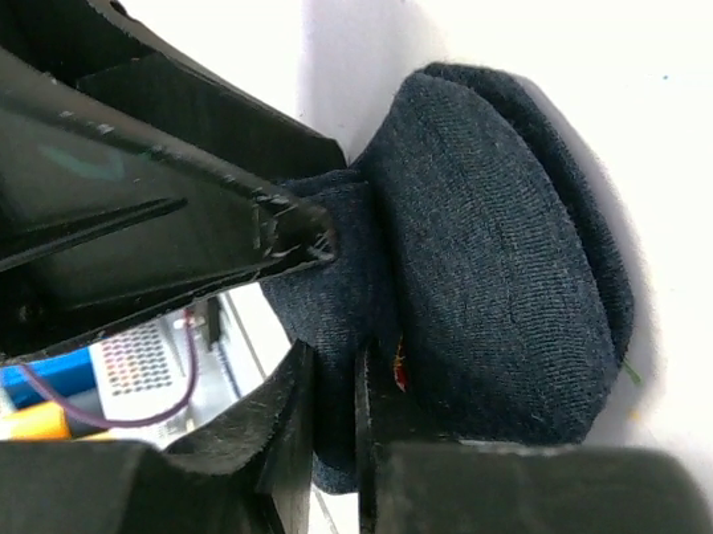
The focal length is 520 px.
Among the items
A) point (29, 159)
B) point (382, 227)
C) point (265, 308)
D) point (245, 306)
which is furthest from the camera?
point (245, 306)

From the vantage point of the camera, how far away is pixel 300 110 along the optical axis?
7.22 inches

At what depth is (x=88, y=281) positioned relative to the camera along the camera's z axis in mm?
123

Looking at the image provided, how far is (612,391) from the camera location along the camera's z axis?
0.304 feet

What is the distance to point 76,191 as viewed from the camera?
111 millimetres

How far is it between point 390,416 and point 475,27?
0.075 metres

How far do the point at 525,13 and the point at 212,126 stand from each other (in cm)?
9.5

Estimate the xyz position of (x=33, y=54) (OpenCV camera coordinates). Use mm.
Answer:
(-91, -59, 147)

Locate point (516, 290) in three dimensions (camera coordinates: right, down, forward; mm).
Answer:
(31, 5, 100)

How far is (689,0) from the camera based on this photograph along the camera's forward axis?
6.8 centimetres

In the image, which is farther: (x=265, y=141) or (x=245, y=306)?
(x=245, y=306)

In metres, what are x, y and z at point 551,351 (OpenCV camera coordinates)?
(0.036, 0.016, 0.095)

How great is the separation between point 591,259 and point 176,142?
8.6 centimetres

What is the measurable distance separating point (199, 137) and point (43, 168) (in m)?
0.052

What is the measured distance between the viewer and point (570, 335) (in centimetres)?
9.1

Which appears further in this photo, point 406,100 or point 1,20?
point 1,20

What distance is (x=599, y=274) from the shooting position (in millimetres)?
87

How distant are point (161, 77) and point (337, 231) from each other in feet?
0.227

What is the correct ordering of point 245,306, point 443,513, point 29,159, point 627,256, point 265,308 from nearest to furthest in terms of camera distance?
point 443,513 < point 627,256 < point 29,159 < point 265,308 < point 245,306

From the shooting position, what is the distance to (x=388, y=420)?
85 mm

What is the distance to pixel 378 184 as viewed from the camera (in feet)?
0.443

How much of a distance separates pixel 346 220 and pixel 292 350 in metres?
0.035
